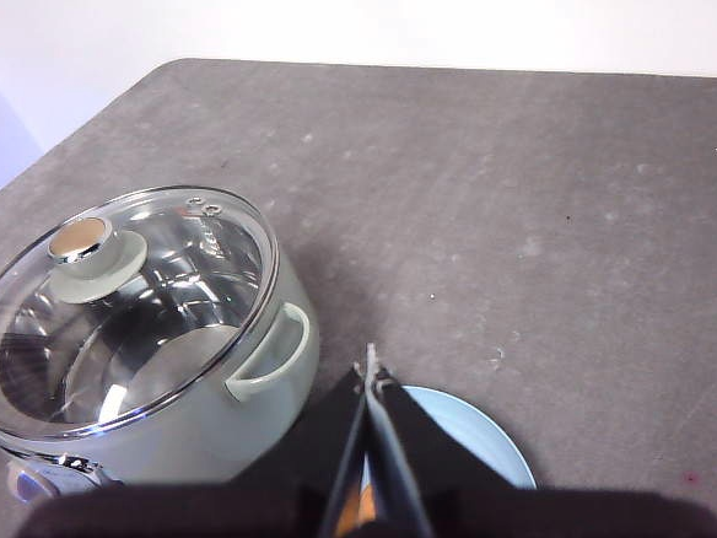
the steamer at (279, 372)-to-lid at (127, 312) depth gap ... 14.9 cm
pixel (678, 187) depth (from camera) ... 55.0 cm
pixel (285, 242) distance to camera ... 62.2 cm
